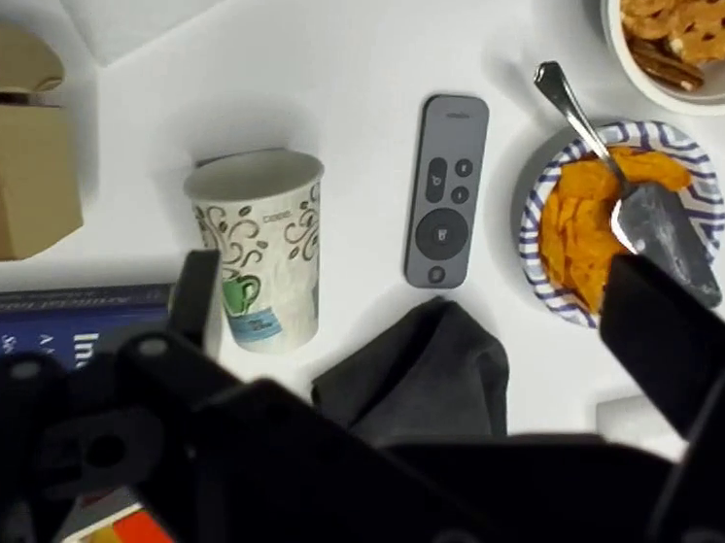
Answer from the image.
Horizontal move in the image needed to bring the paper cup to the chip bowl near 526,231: right.
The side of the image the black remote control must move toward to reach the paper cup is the left.
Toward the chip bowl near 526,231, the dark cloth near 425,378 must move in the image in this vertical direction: up.
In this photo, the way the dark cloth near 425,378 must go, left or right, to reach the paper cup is left.
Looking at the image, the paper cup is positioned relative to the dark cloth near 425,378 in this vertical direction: up.
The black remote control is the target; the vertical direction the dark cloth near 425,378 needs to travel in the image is up.
